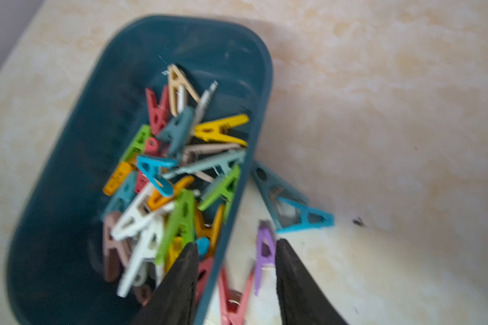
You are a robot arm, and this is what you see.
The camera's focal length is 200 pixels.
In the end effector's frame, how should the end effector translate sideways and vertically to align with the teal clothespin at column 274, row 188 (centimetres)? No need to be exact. In the gripper's own frame, pointing the fingers straight at the teal clothespin at column 274, row 188 calls for a shift of 3 cm to the right and 3 cm down.
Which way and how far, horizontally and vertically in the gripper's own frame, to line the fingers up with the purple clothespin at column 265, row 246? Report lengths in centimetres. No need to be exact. Go 2 cm to the right and 6 cm down.
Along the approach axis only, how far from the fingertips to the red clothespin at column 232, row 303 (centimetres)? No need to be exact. Estimated 3 cm.
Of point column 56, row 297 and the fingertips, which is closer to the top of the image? The fingertips are nearer the top of the image than point column 56, row 297.
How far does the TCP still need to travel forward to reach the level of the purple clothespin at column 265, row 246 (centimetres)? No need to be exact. 5 cm more.
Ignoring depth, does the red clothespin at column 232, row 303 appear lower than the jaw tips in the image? Yes.
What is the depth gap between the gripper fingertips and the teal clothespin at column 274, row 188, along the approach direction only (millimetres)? Looks like 82 mm.
